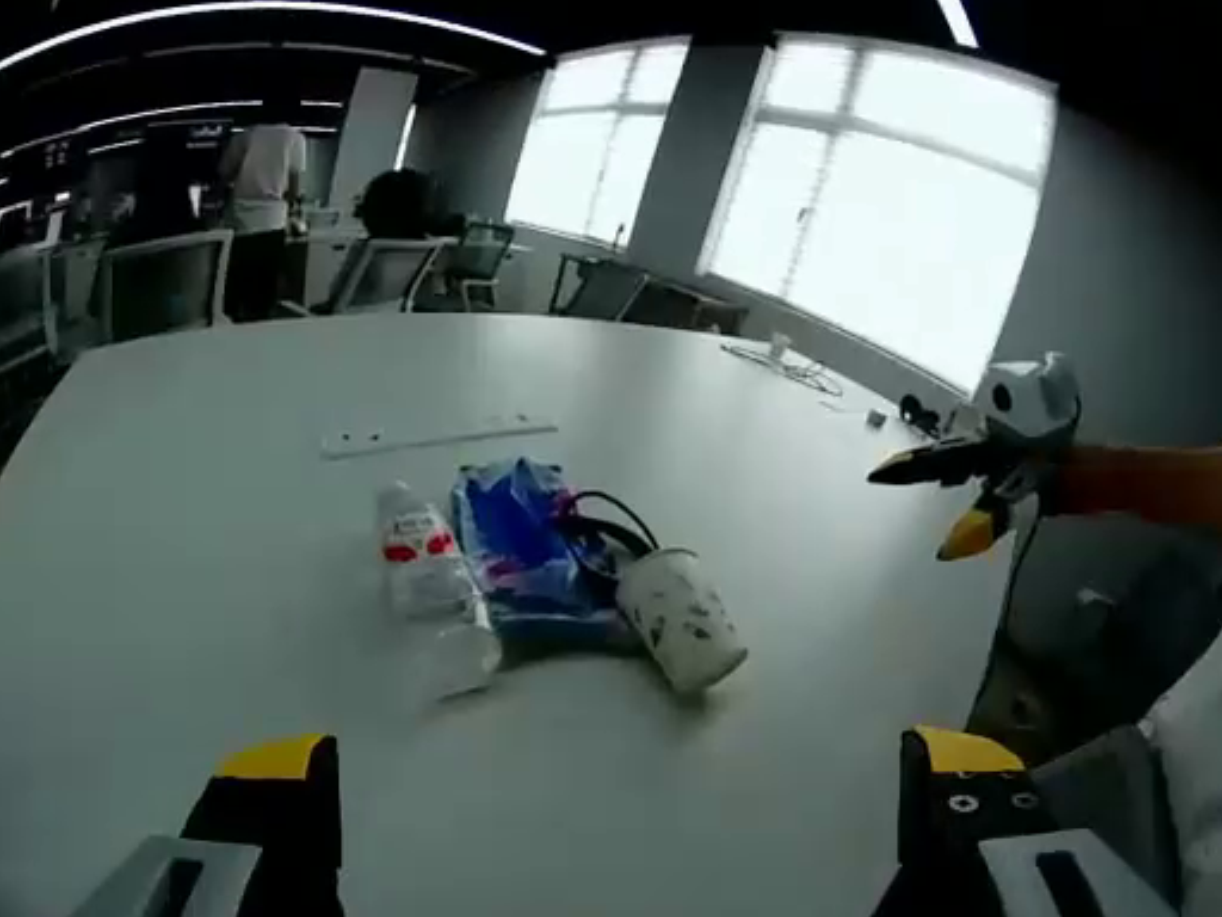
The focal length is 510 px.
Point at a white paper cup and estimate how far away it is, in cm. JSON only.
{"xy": [667, 595], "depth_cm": 32.1}
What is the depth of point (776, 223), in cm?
239.9
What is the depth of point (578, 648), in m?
0.339
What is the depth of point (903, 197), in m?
1.835
